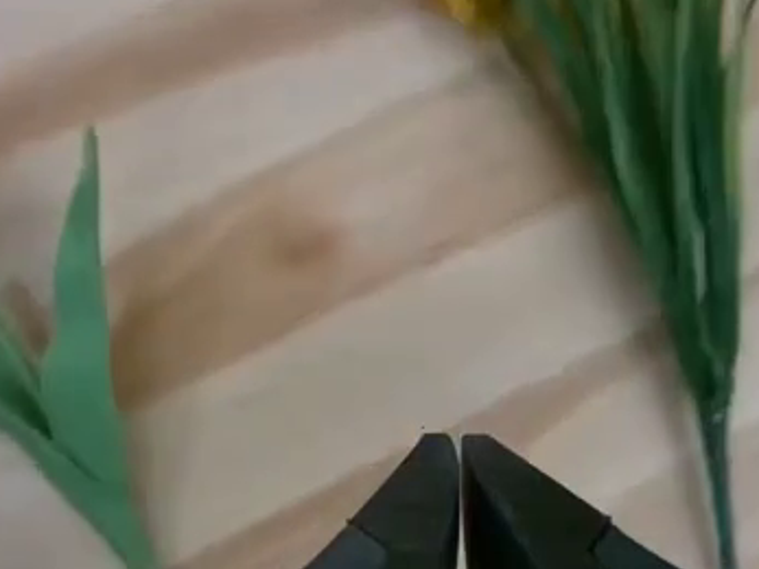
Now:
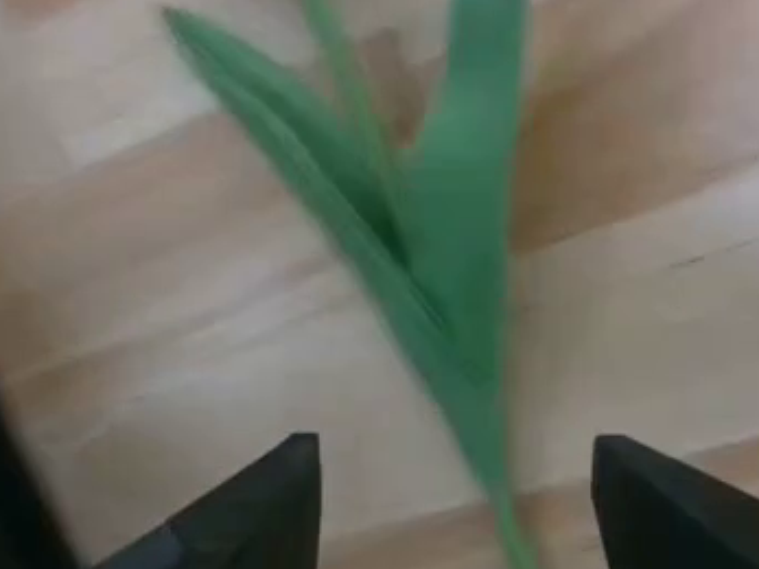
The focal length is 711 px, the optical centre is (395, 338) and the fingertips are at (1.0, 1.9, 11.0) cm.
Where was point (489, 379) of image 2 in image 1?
[127, 500]
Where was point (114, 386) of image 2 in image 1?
out of view
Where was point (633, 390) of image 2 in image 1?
[228, 482]
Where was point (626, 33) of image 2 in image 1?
[170, 280]
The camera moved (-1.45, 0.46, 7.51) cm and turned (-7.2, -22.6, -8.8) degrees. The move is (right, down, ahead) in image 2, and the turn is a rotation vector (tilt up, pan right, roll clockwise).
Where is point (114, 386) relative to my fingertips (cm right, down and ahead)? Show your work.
Same point in image 1: out of view, so can't triangulate
Depth: about 14.7 cm
Right of the camera = (x - centre x) * depth / focal length = (114 - 395) * 14.7 / 711 = -5.8 cm
Down from the camera = (y - centre y) * depth / focal length = (386 - 338) * 14.7 / 711 = 1.0 cm
Offset = (right, down, depth) - fingertips = (-5.8, 1.0, 14.7) - (1.0, 1.9, 11.0) = (-6.8, -0.9, 3.7) cm
Between the fingers? no
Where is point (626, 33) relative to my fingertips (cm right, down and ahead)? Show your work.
Same point in image 1: (170, 280)
Lens distortion: small
With the camera's turn undone = (170, 280) rotated by (7.2, 22.6, 8.8) degrees = (474, 180)
Shift in x = 474 - 626 = -152 px
Pixels from centre = 474 - 395 = 79 px
Depth = (focal length * move right - pixels from centre * move ahead) / shift = (711 * (-1.45) - 79 * 7.51) / (-152) = (-1030.95 - 593.29) / (-152) = -1624.24 / (-152) = 10.7 cm
Right of the camera = (x - centre x) * depth / focal length = (626 - 395) * 10.7 / 711 = 3.5 cm
Down from the camera = (y - centre y) * depth / focal length = (33 - 338) * 10.7 / 711 = -4.6 cm
Offset = (right, down, depth) - fingertips = (3.5, -4.6, 10.7) - (1.0, 1.9, 11.0) = (2.5, -6.5, -0.3) cm
Between the fingers? no
